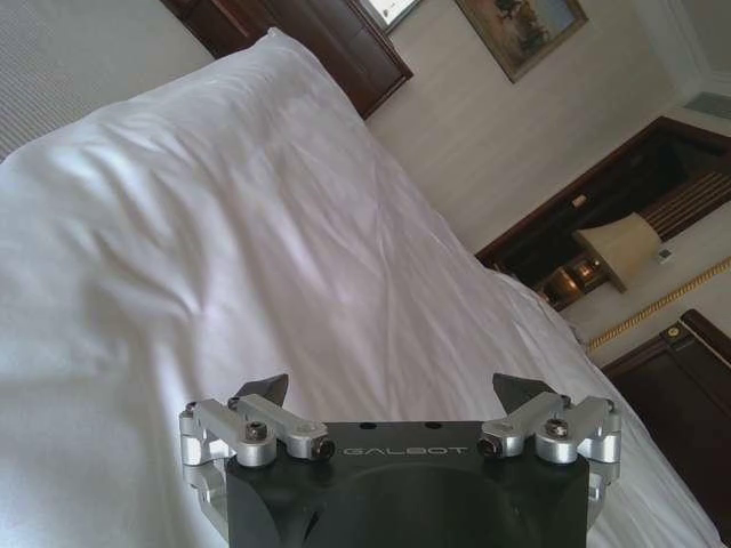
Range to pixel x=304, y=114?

About 85.7 cm.

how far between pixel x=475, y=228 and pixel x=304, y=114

Straight line: 311.3 cm.

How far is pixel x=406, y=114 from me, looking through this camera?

Pixel x=406, y=114 sits about 330.9 cm away.

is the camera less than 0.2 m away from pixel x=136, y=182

No

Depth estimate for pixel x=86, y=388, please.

Its depth is about 18.3 cm.

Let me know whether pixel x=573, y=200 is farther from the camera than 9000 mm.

No

